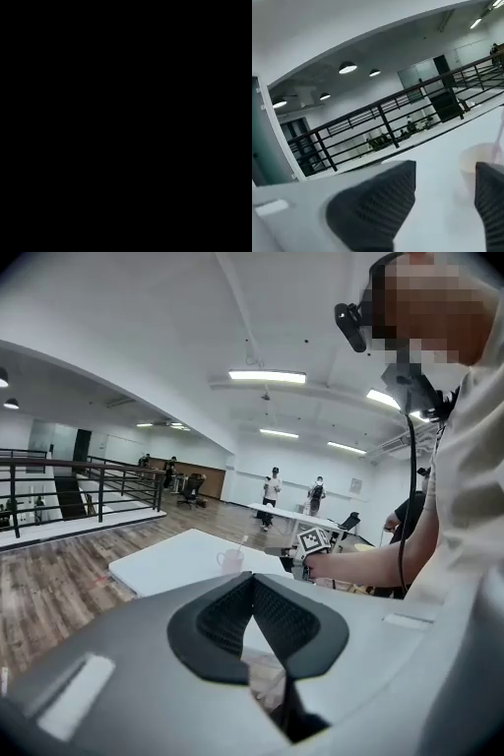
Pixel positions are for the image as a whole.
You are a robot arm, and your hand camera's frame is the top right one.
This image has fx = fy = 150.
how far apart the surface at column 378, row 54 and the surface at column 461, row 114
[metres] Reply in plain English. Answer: The straight-line distance between the surface at column 378, row 54 and the surface at column 461, row 114 is 4.43 m.
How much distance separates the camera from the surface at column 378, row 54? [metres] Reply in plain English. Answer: The camera is separated from the surface at column 378, row 54 by 5.64 m.
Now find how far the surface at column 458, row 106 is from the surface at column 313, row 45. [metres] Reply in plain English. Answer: distance from the surface at column 313, row 45 to the surface at column 458, row 106 is roughly 2.77 m
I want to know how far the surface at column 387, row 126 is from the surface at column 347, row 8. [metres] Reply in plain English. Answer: Going straight from the surface at column 387, row 126 to the surface at column 347, row 8 covers 2.15 m.
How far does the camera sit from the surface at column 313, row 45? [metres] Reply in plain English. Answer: Relative to the camera, the surface at column 313, row 45 sits at a depth of 2.56 m.
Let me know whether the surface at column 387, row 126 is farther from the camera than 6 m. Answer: No
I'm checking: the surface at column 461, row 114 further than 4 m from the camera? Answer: No
